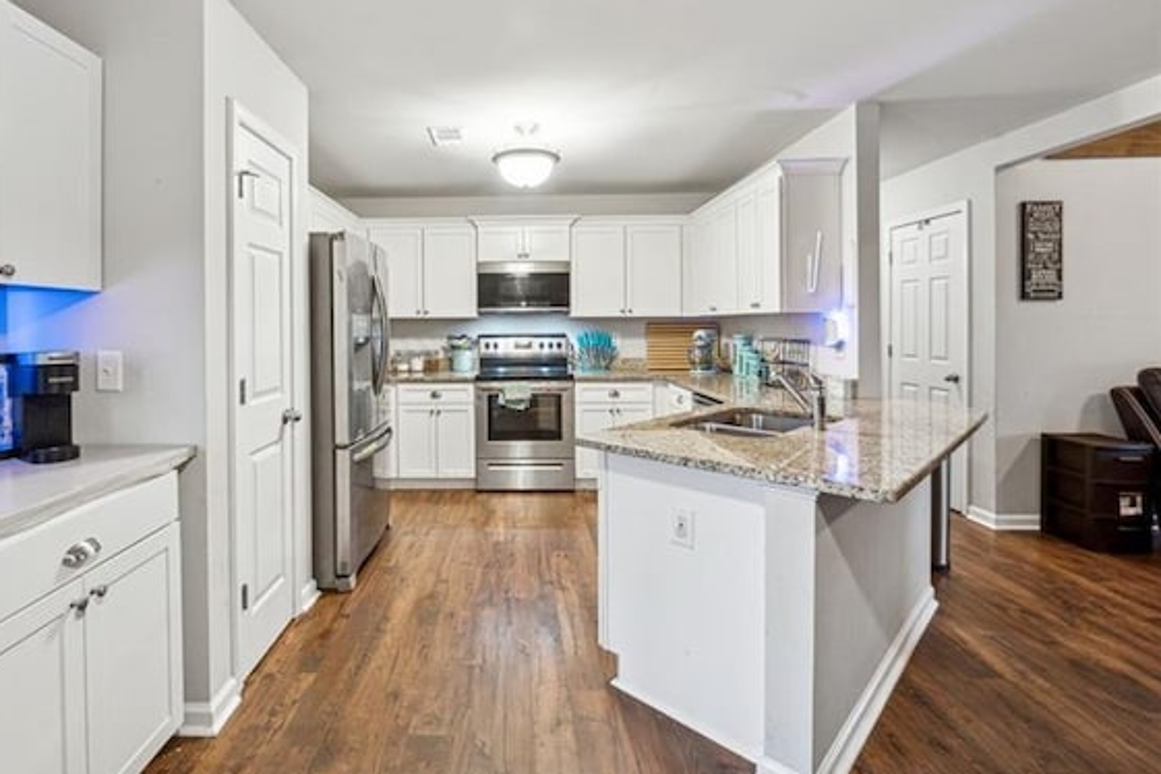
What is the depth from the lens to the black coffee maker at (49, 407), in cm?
173.4
